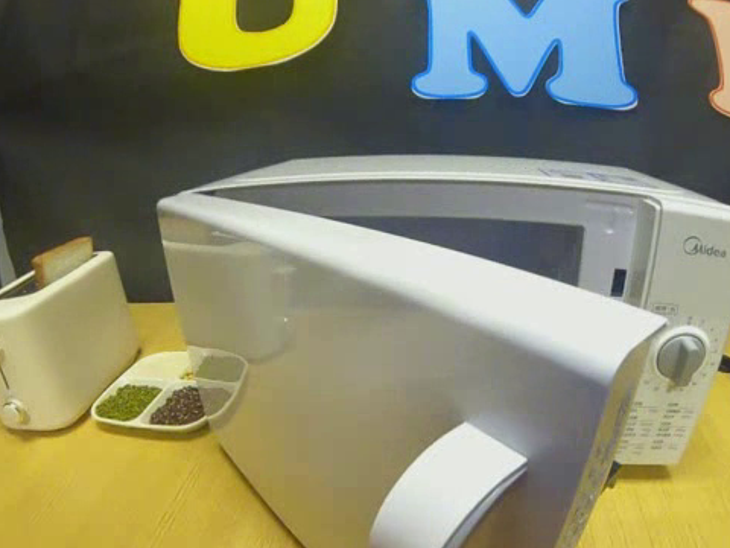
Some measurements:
[request] Give me the range from the camera to the spot at pixel column 286, row 360. Answer in inches. Return JSON.
[reply] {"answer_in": 8.4}
[request] Who's closer to the camera, the upright door handle near column 435, row 545 or the spot at pixel column 8, row 373? Return JSON.
[reply] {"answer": "upright door handle near column 435, row 545"}
[request] how far between the spot at pixel column 531, row 124 and the upright door handle near column 435, row 545
Answer in inches. Return JSON.
[reply] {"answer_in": 28.7}
[request] Between the spot at pixel column 491, row 457 and the spot at pixel column 286, row 360, what's the distance, in inches? Return JSON.
[reply] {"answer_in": 4.7}
[request] I'd like to know the distance between the spot at pixel column 8, row 373 and the spot at pixel column 575, row 422. Answer in inches. Return JSON.
[reply] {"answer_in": 21.6}
[request] Which is further off, the spot at pixel column 38, row 239 or the spot at pixel column 575, row 422? Return JSON.
[reply] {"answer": "spot at pixel column 38, row 239"}
[request] The spot at pixel column 142, row 159 to the spot at pixel column 38, row 239, how far, in inches? Return JSON.
[reply] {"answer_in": 12.3}
